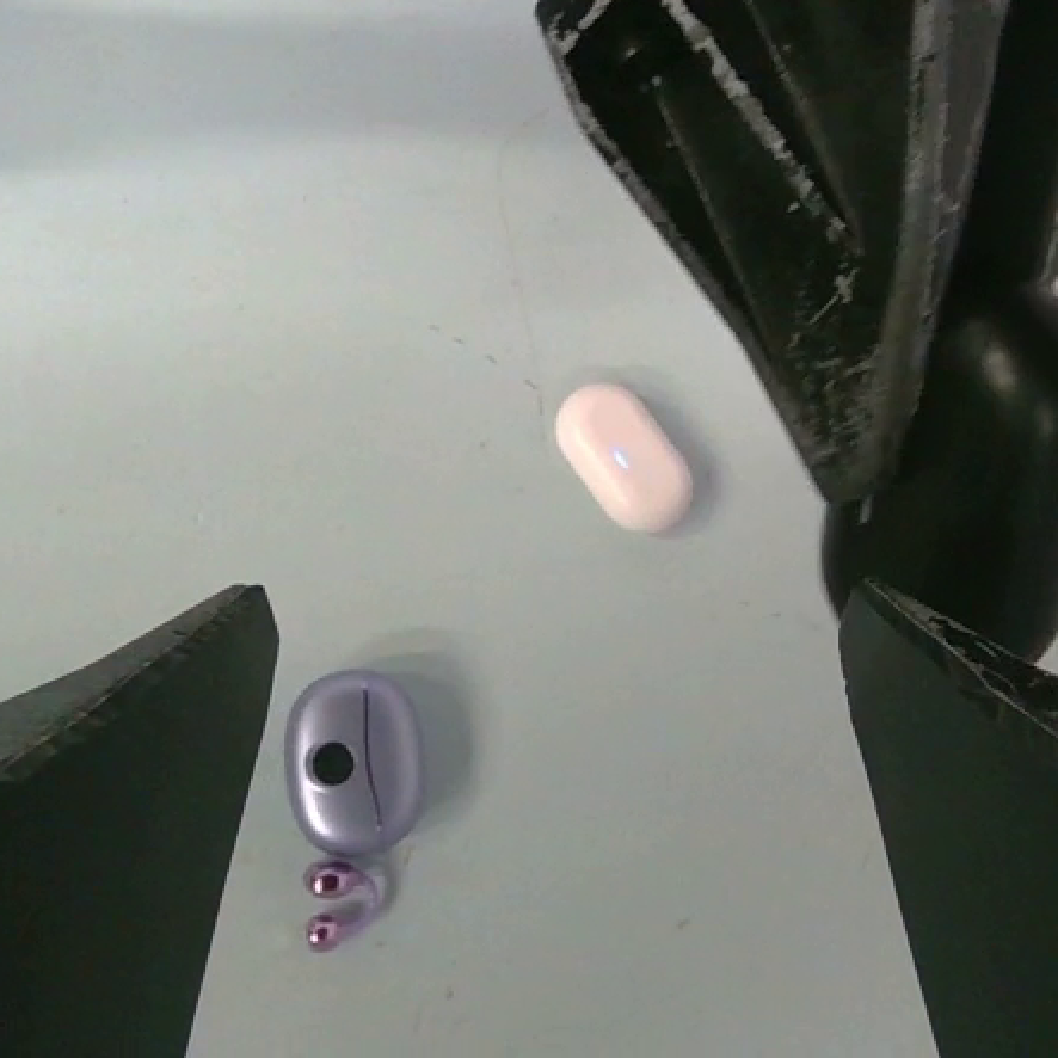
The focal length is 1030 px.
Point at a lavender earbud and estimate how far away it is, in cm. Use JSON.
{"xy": [337, 880], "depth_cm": 35.6}
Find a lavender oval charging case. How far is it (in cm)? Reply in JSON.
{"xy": [352, 729], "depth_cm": 35.5}
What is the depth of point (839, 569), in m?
0.163
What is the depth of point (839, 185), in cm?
13.7
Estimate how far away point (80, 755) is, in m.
0.089
